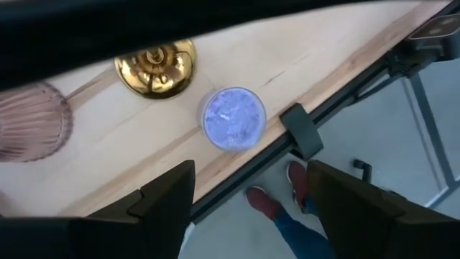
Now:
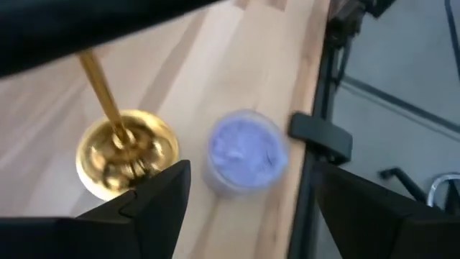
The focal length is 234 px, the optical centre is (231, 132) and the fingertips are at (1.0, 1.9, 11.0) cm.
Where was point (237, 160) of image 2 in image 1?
[222, 120]
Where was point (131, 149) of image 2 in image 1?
[160, 65]
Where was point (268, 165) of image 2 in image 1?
[241, 136]
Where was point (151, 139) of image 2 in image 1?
[175, 54]
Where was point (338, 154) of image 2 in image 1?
[300, 151]
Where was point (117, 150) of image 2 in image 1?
[149, 62]
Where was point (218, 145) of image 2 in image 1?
[217, 102]
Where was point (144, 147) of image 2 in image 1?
[169, 62]
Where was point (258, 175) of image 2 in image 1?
[229, 138]
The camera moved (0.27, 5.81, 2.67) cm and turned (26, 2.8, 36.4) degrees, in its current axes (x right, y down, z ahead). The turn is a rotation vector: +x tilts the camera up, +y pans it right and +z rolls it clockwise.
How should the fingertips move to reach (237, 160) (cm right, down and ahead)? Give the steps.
Match in image 1: (222, 120)
Lens distortion: small
With the camera's turn undone = (222, 120) rotated by (-26, -2.8, -36.4) degrees = (239, 237)
Disparity in y = 237 - 160 = 77 px
Pixels from centre = 237 - 132 = 105 px
Depth = (focal length × move down - pixels from centre × move ahead) / disparity = (234 × 5.81 - 105 × 2.67) / 77 = (1359.54 - 280.35) / 77 = 1079.19 / 77 = 14.0 cm
Right of the camera = (x - centre x) × depth / focal length = (237 - 231) × 14.0 / 234 = 0.4 cm
Down from the camera = (y - centre y) × depth / focal length = (160 - 132) × 14.0 / 234 = 1.7 cm
Offset = (right, down, depth) - fingertips = (0.4, 1.7, 14.0) - (1.0, 1.9, 11.0) = (-0.6, -0.2, 3.0) cm
If I closed now, would that point be between the fingertips? no
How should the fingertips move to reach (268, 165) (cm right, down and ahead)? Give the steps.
Match in image 1: (241, 136)
Lens distortion: small
With the camera's turn undone = (241, 136) rotated by (-26, -2.8, -36.4) degrees = (267, 239)
Disparity in y = 239 - 165 = 74 px
Pixels from centre = 239 - 132 = 107 px
Depth = (focal length × move down - pixels from centre × move ahead) / disparity = (234 × 5.81 - 107 × 2.67) / 74 = (1359.54 - 285.69) / 74 = 1073.85 / 74 = 14.5 cm
Right of the camera = (x - centre x) × depth / focal length = (268 - 231) × 14.5 / 234 = 2.3 cm
Down from the camera = (y - centre y) × depth / focal length = (165 - 132) × 14.5 / 234 = 2.0 cm
Offset = (right, down, depth) - fingertips = (2.3, 2.0, 14.5) - (1.0, 1.9, 11.0) = (1.3, 0.1, 3.5) cm
If I closed now, would that point be between the fingertips? no
